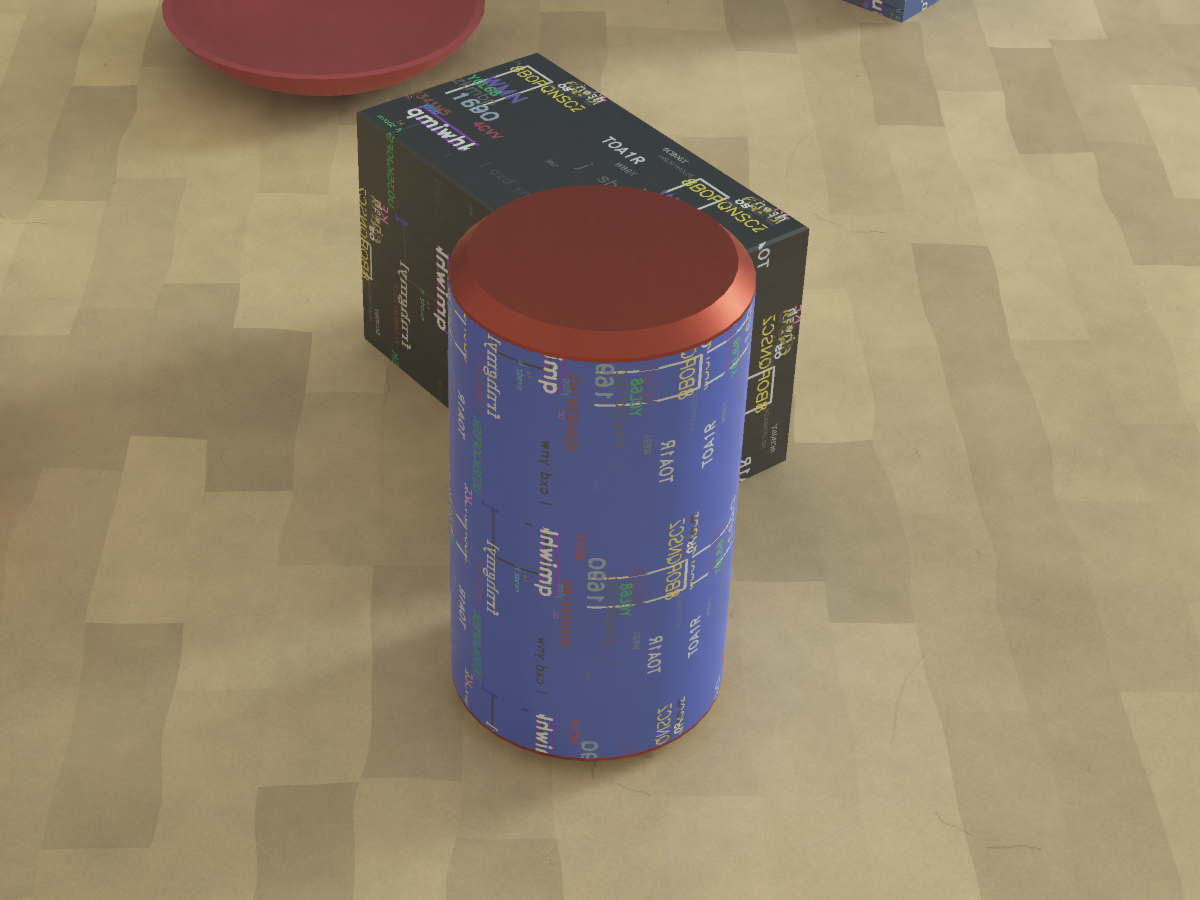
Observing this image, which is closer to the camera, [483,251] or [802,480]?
[483,251]

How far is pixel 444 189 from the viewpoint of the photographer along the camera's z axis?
0.610 metres

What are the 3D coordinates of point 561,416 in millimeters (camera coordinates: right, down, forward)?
(-8, -7, 480)

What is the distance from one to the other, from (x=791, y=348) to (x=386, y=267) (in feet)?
0.393

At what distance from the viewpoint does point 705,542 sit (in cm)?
51.3

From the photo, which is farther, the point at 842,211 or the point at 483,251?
the point at 842,211

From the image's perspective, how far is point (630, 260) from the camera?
0.492 m

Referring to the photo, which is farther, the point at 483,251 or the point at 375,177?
the point at 375,177

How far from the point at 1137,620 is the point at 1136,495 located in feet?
0.173

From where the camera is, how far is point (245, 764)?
0.540 metres

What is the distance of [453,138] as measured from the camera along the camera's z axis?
623mm

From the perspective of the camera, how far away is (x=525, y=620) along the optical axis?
1.696 ft

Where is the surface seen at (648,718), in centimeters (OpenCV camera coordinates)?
(1.1, 6.2, 53.5)

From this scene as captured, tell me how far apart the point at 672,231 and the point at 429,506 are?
0.146 meters

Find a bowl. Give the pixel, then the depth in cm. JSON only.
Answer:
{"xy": [322, 40], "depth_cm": 82.1}

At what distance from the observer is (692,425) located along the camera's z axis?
19.21 inches

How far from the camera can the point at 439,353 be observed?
25.40 inches
